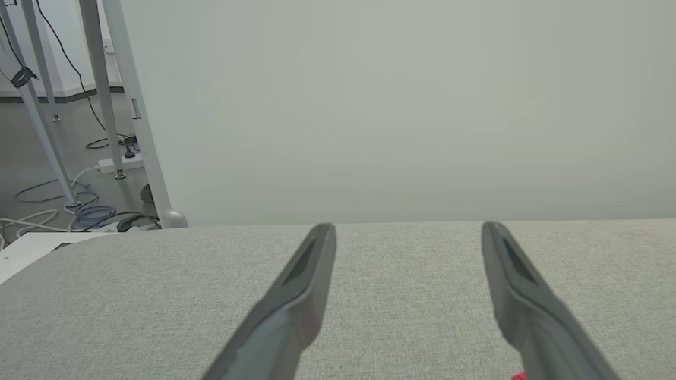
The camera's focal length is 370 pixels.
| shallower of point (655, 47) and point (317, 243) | Point (317, 243). |
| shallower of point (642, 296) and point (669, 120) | Point (642, 296). |
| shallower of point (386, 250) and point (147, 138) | Point (386, 250). |
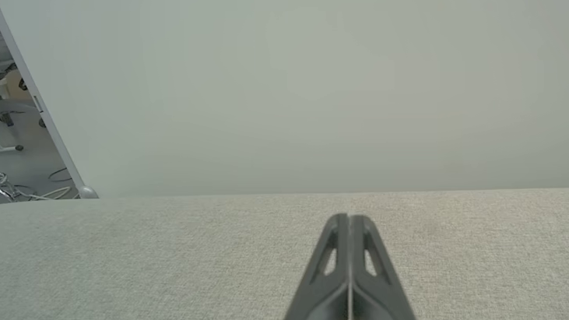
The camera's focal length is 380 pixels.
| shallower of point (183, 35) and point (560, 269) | Point (560, 269). |
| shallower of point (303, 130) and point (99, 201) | Point (99, 201). |
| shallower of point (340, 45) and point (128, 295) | Point (128, 295). |
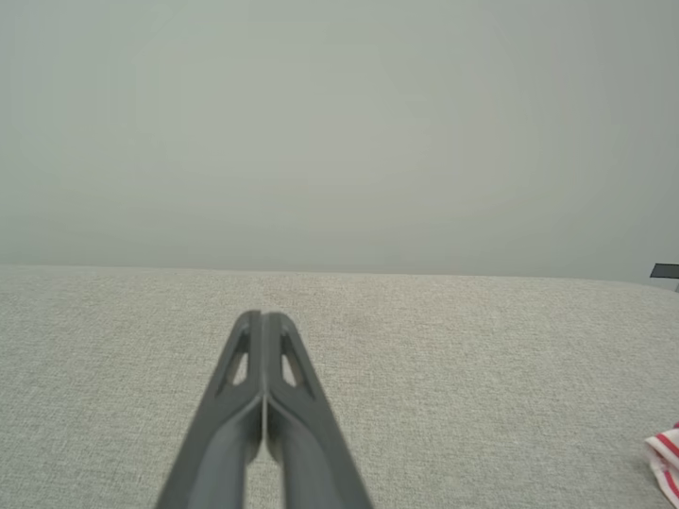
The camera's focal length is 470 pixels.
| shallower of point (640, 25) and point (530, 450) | Point (530, 450). |
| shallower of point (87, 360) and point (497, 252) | Point (87, 360). |
